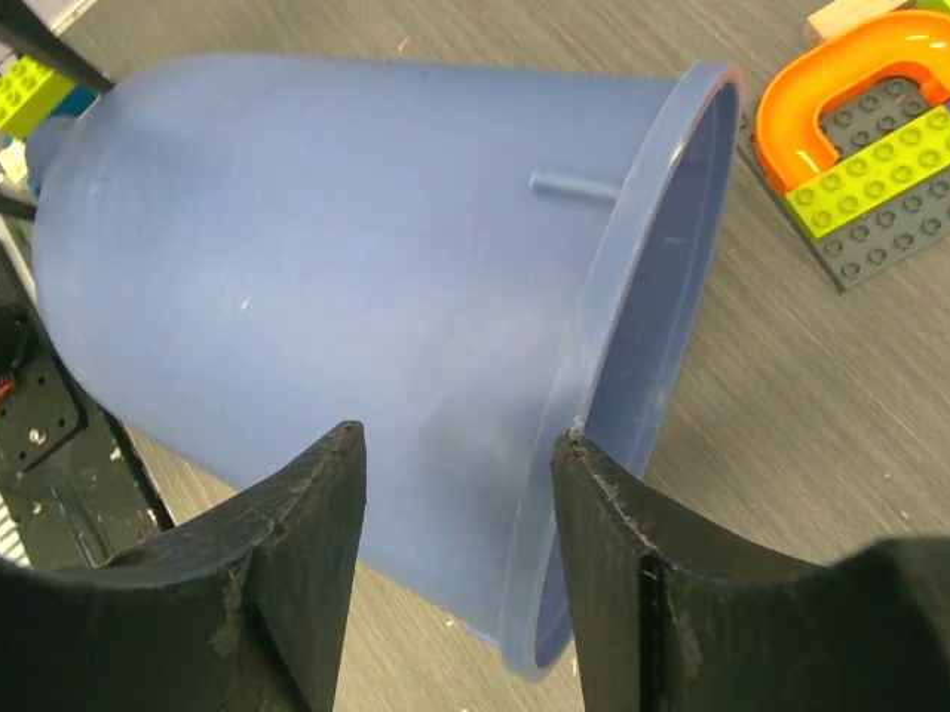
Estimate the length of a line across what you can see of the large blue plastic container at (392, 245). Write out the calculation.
Actual size ≈ 16.9 cm
Edge pixels: (375, 567), (385, 64)
Apparent size = √((385 − 375)² + (567 − 64)²) = 503 px
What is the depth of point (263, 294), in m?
0.20
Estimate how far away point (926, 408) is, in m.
0.34
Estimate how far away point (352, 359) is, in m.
0.18
